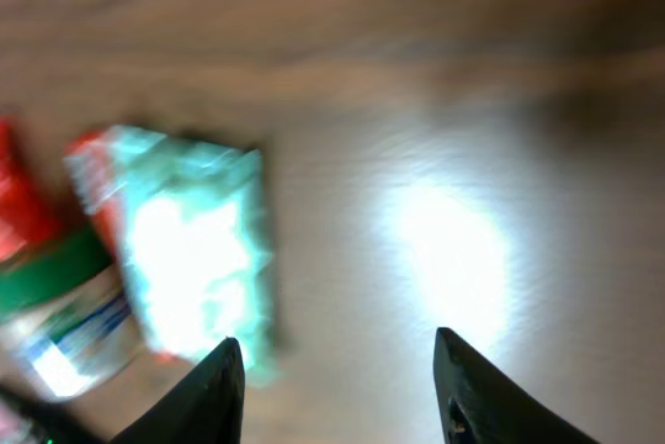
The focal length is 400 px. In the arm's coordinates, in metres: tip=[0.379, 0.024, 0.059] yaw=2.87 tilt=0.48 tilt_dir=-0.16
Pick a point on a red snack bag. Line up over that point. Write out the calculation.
Red snack bag: at (3, 220)
Going straight down, the gripper lands at: (413, 240)
Offset right in the picture ≈ -0.257 m
Offset up in the picture ≈ -0.043 m, ignoring height (the point only appears above the landing spot because of the viewpoint)
Picture right, in the arm's axes = (cos(yaw), sin(yaw)) = (cos(2.87), sin(2.87)) = (-0.963, 0.268)
Picture up, in the arm's axes = (-sin(yaw), cos(yaw)) = (-0.268, -0.963)
Move = offset right × picture right + offset up × picture up = -0.257 × (-0.963, 0.268) + (-0.043) × (-0.268, -0.963) = (0.259, -0.027) m
New position = tip + move = (0.379, 0.024) + (0.259, -0.027) = (0.638, -0.003) m
Distance to move = √(0.259² + (-0.027)²) = 0.260 m
Lined up already (within 0.02 m)? 0.260 ≥ 0.02, so no
